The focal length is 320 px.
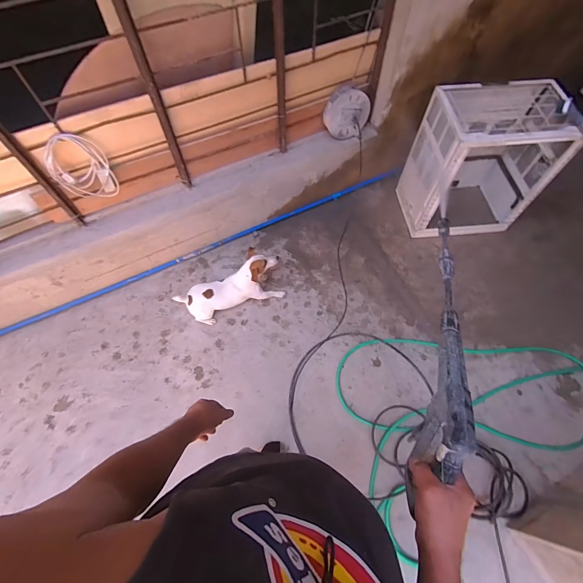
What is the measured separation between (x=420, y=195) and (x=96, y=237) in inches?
66.23

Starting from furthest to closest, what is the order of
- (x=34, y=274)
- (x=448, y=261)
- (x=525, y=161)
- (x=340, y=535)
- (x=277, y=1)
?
1. (x=525, y=161)
2. (x=34, y=274)
3. (x=277, y=1)
4. (x=448, y=261)
5. (x=340, y=535)

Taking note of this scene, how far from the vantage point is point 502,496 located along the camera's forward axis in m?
1.232

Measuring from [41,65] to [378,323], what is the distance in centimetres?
165.1

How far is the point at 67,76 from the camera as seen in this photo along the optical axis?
110.9 centimetres

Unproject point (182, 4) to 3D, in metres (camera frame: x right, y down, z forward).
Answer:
(-0.367, -0.964, 1.084)

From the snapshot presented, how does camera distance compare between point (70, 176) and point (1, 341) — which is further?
point (1, 341)

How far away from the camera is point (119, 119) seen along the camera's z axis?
1.216m

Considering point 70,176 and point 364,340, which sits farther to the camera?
point 364,340

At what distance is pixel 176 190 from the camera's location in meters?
1.579

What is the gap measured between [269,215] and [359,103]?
74.6 cm

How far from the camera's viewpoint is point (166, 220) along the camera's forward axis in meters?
1.614

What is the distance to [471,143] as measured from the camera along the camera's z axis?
52.40 inches

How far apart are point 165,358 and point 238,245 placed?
2.420ft

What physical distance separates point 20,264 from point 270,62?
4.656ft

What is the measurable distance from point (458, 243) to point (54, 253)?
2.173m

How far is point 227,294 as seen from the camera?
5.321 ft

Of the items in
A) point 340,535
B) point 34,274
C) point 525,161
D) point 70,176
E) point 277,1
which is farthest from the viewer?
point 525,161

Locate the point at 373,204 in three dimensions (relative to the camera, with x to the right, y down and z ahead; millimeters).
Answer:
(513, -547, 2020)

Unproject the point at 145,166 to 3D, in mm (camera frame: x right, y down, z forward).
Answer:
(-639, -547, 1413)

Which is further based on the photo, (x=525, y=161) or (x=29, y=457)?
(x=525, y=161)

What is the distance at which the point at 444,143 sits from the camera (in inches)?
57.04

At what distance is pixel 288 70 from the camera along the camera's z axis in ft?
4.486
